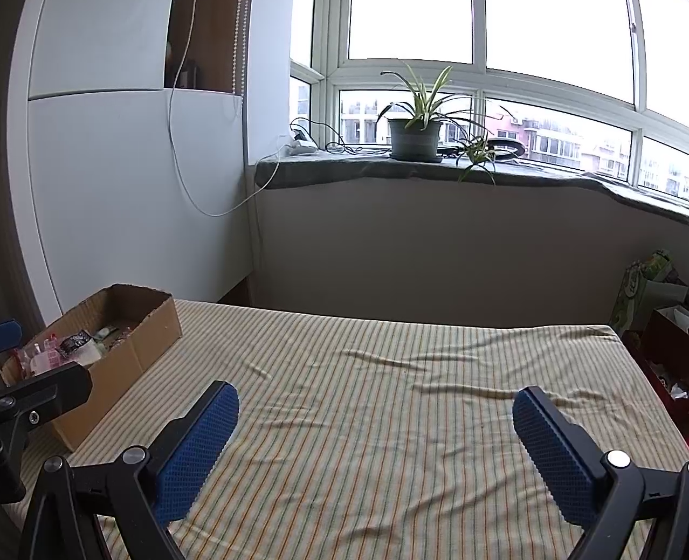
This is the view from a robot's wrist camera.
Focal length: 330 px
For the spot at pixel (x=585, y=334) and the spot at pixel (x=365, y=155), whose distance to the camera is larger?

the spot at pixel (x=365, y=155)

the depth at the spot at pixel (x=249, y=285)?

99.4 cm

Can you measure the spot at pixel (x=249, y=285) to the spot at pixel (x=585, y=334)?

88.7 cm

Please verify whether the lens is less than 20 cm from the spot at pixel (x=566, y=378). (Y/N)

N

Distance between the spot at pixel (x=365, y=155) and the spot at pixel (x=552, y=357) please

74.3 cm

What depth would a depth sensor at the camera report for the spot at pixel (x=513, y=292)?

80.1 cm

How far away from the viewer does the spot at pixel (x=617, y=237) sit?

67.1 cm

